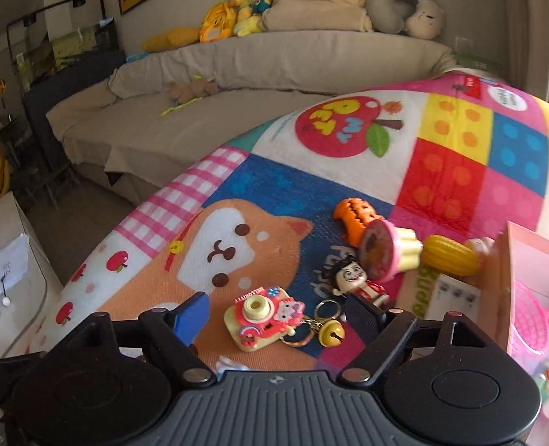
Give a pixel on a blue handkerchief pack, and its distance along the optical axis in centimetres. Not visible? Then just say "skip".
skip
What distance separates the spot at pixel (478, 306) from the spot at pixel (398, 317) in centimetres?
16.6 cm.
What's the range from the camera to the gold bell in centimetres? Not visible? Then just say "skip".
18.8 cm.
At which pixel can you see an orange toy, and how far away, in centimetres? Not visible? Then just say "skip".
(358, 215), 25.6 cm
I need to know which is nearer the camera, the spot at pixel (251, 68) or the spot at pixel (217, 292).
The spot at pixel (217, 292).
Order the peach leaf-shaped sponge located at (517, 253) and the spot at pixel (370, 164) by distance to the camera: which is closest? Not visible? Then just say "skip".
skip
